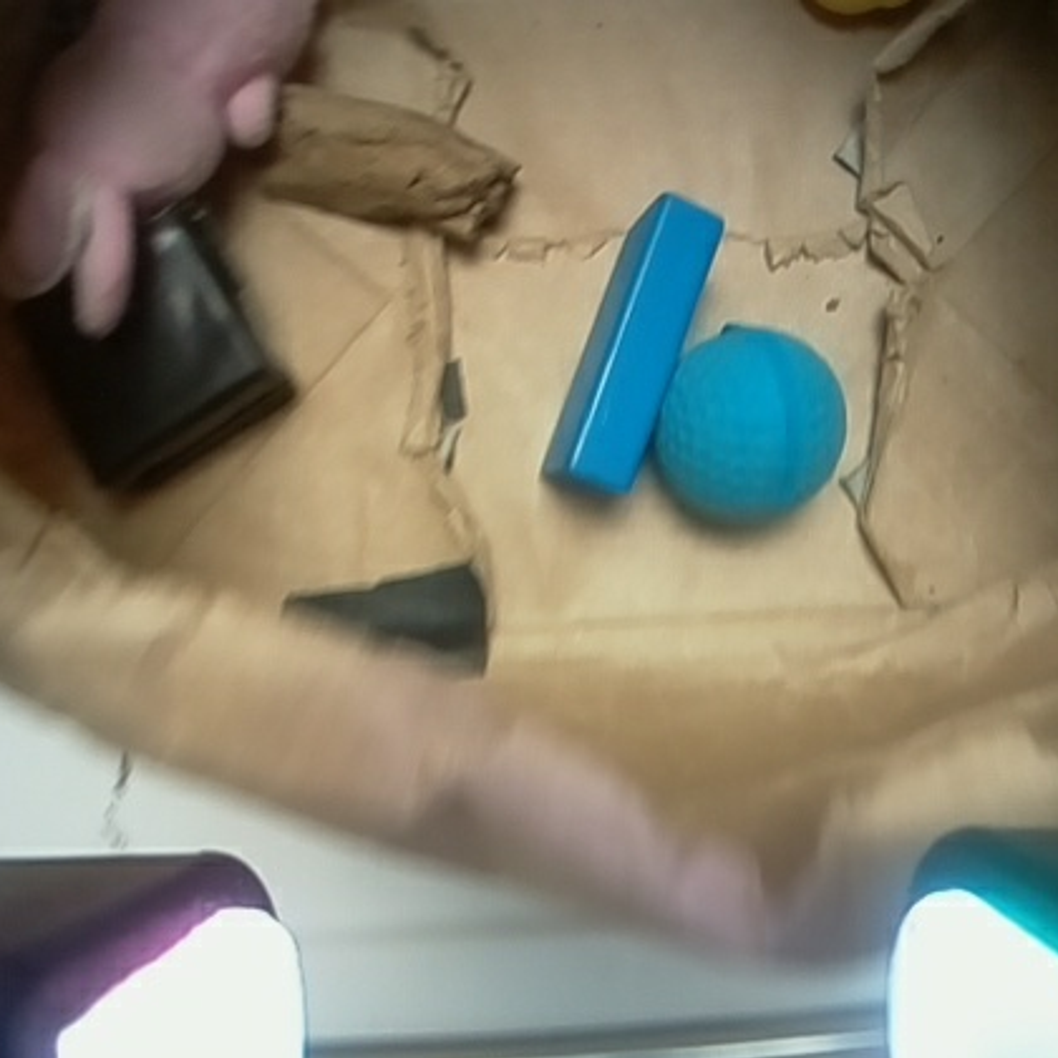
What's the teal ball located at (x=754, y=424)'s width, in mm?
38 millimetres
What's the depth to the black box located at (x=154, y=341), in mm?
169 millimetres
